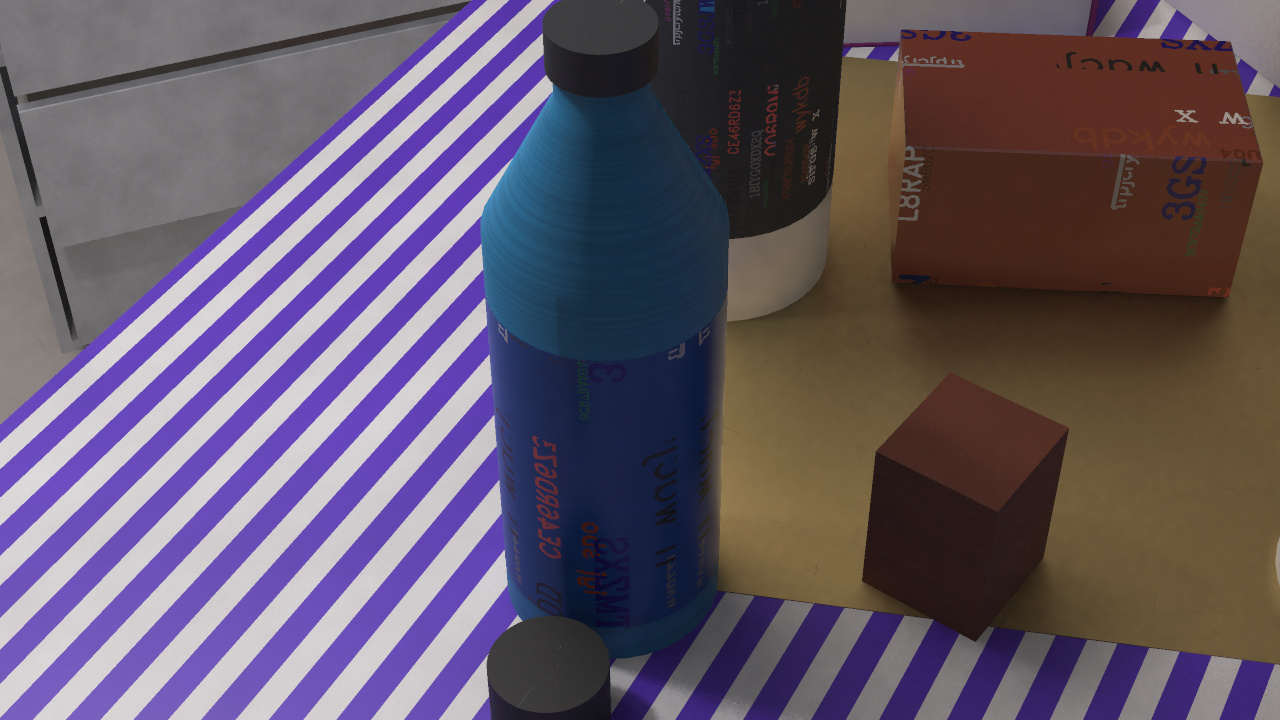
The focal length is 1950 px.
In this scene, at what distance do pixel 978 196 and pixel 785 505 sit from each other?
14.5 centimetres

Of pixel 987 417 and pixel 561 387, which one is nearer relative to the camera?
pixel 561 387

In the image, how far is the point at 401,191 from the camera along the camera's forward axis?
802 mm

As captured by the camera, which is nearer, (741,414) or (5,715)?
(5,715)

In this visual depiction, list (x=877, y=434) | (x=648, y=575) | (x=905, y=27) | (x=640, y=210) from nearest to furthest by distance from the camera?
(x=640, y=210), (x=648, y=575), (x=877, y=434), (x=905, y=27)

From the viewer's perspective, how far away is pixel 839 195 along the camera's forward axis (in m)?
0.798

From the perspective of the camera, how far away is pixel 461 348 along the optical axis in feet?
2.395

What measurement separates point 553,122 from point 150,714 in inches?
9.21

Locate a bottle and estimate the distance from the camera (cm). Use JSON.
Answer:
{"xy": [608, 343], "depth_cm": 52.9}

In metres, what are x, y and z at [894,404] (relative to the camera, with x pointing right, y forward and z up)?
(0.092, 0.706, -0.016)

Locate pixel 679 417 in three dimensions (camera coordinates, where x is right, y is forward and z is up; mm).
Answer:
(11, 557, -16)

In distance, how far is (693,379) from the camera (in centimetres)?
55.2

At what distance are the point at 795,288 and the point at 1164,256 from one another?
0.139 metres

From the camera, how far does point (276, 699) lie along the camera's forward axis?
0.609 metres

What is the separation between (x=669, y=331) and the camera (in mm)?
533

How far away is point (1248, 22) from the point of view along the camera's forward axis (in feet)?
2.811

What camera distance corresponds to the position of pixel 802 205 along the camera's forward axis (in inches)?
28.24

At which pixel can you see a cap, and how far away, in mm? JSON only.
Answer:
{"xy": [549, 672], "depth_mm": 584}

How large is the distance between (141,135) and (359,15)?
0.204 m
